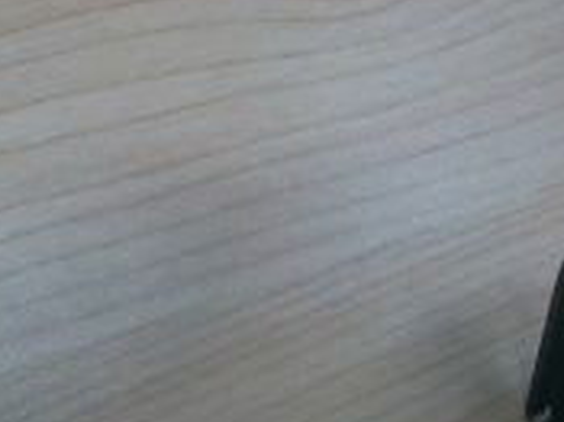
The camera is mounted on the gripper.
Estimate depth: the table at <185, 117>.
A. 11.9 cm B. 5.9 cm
A
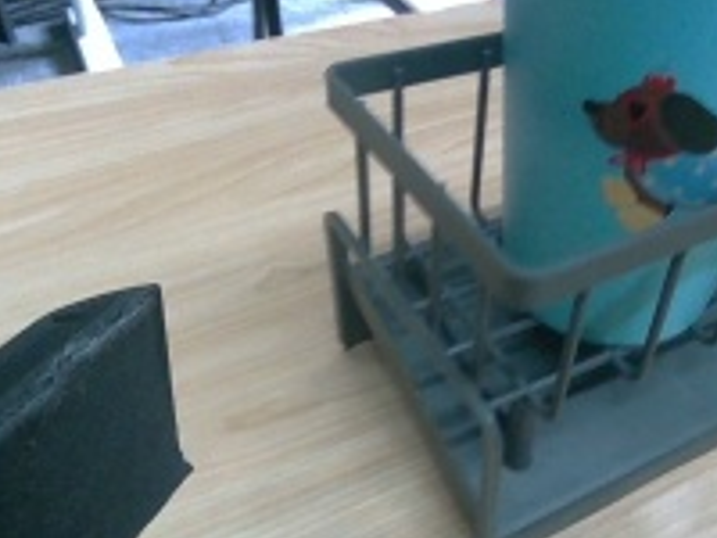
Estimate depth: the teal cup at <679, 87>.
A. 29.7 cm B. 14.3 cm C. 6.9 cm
B
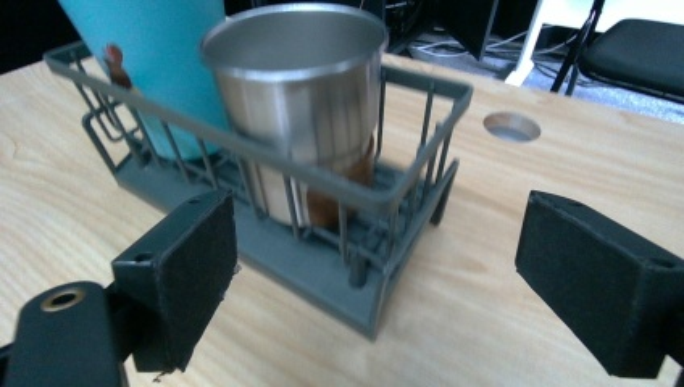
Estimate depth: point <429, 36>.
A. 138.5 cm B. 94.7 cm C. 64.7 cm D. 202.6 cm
D
